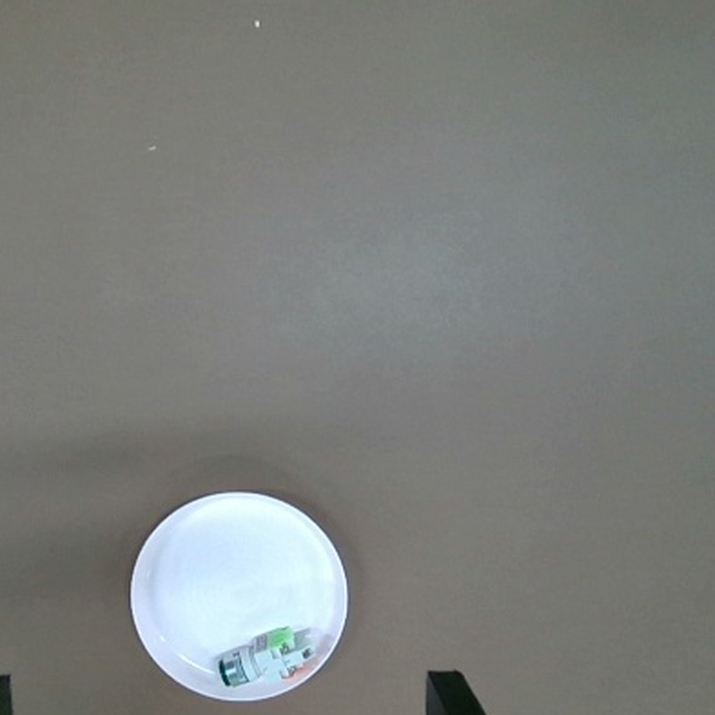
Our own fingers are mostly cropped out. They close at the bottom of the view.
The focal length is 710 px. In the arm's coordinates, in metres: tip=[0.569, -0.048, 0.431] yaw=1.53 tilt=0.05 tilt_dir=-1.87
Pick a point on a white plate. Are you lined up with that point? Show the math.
White plate: pixel (238, 565)
Spot straight below the gripper: (273, 448)
Gap right in the image ≈ -0.031 m
Gap up in the image ≈ -0.099 m
Image right, in the arm's axes = (cos(yaw), sin(yaw)) = (cos(1.53), sin(1.53)) = (0.041, 0.999)
Image up, in the arm's axes = (-sin(yaw), cos(yaw)) = (-0.999, 0.041)
Move = gap right × image right + gap up × image up = -0.031 × (0.041, 0.999) + (-0.099) × (-0.999, 0.041) = (0.098, -0.035) m
Target = tip + move = (0.569, -0.048) + (0.098, -0.035) = (0.667, -0.083) m
Length of the move = √(0.098² + (-0.035)²) = 0.104 m
Lined up (within 0.02 m)? 0.104 ≥ 0.02, so no
